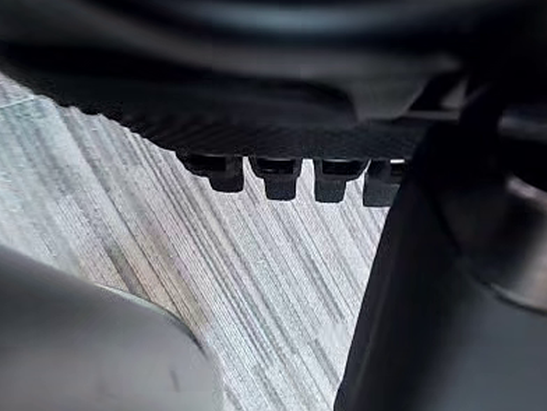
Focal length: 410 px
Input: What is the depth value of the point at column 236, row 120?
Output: 0.059 metres
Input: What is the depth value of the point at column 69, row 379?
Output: 0.147 metres
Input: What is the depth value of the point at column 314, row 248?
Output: 0.668 metres
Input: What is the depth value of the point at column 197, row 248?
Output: 0.615 metres
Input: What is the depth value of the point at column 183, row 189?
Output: 0.630 metres
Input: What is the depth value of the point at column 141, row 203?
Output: 0.608 metres
